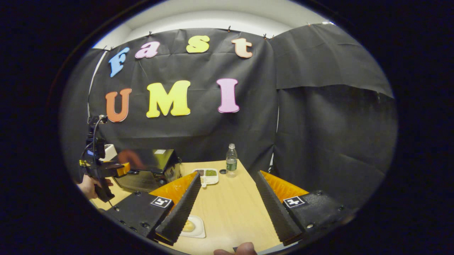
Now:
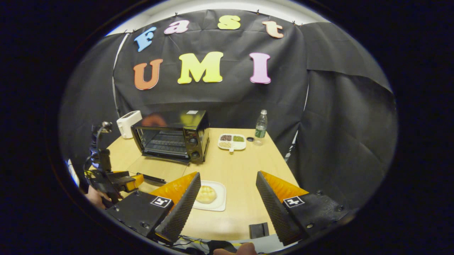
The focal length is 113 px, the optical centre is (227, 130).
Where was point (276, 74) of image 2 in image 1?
[245, 99]
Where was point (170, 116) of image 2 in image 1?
[140, 155]
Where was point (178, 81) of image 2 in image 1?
[147, 115]
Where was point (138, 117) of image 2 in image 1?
[113, 152]
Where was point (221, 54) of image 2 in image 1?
[188, 83]
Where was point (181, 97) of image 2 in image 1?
[151, 131]
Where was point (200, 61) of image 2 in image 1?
[167, 92]
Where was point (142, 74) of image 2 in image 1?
[113, 105]
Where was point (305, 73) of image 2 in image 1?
[274, 93]
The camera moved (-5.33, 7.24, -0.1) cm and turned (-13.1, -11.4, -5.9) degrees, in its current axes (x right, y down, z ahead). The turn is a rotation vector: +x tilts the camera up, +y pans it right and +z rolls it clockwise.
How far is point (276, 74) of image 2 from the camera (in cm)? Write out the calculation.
Same point in image 1: (245, 99)
Lens distortion: too large to triangulate
Estimated depth ≈ 73.1 cm
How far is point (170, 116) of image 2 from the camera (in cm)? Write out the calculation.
Same point in image 1: (140, 155)
Lens distortion: too large to triangulate
Estimated depth ≈ 49.8 cm
